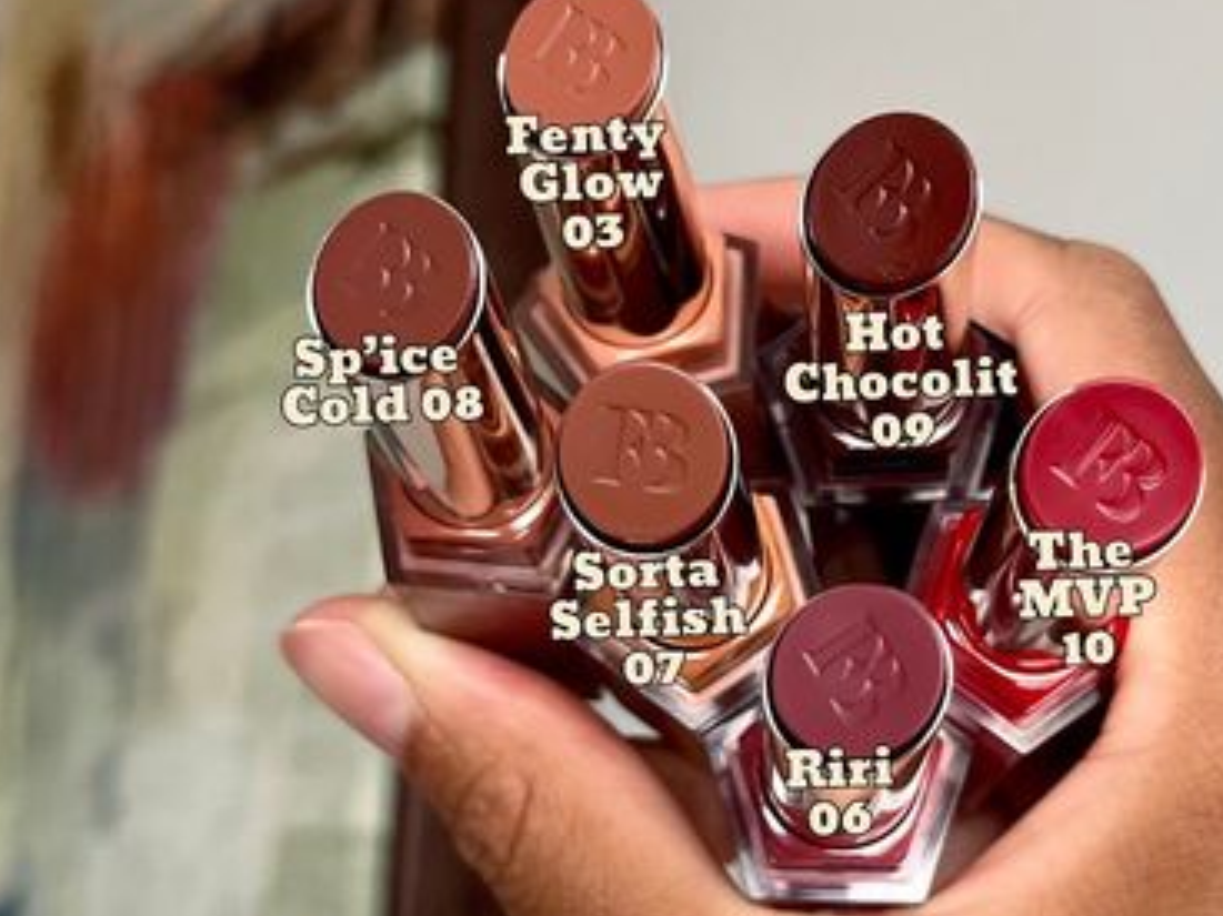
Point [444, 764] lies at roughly 30.0 centimeters from the camera.
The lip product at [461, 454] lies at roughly 28.9 centimeters from the camera.
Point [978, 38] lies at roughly 42.0 centimeters from the camera.
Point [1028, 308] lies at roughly 32.1 centimeters from the camera.
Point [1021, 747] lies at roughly 29.4 centimeters from the camera.
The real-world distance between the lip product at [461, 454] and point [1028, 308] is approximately 6.2 centimeters.
